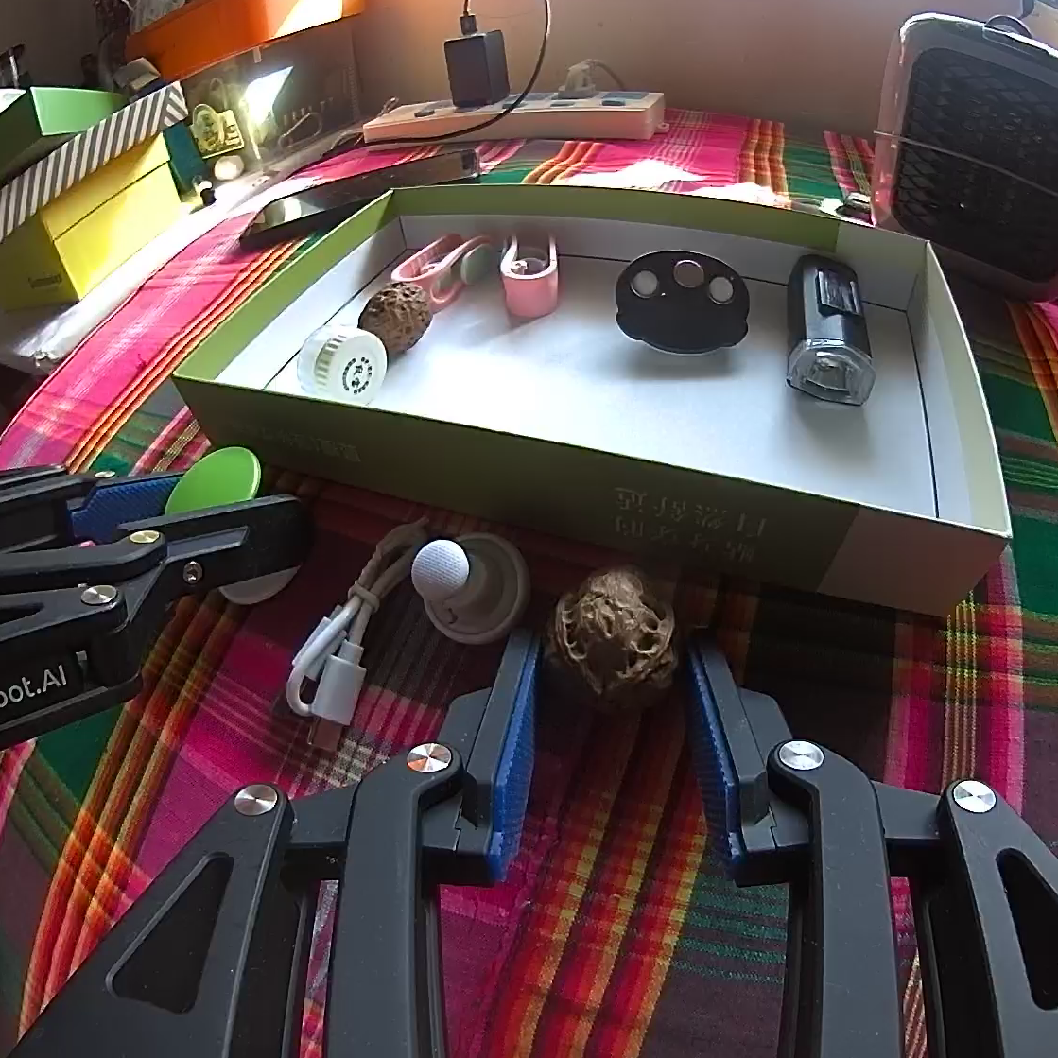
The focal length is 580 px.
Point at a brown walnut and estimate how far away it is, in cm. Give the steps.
Position in the image: (611, 637)
Edge pixels: (578, 587), (657, 697)
Span in the image = sqrt((657 - 578)**2 + (697 - 587)**2) = 135 px
True span ~ 2.6 cm
Distance = focal length * true span / span in the image = 580 * 2.6 / 135 = 11.2 cm
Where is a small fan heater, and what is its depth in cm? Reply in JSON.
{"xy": [998, 158], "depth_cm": 18.3}
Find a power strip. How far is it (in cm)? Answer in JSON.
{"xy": [517, 117], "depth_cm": 37.7}
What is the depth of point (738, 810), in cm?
7.1
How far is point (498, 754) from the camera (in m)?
0.079
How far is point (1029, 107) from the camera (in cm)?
15.8
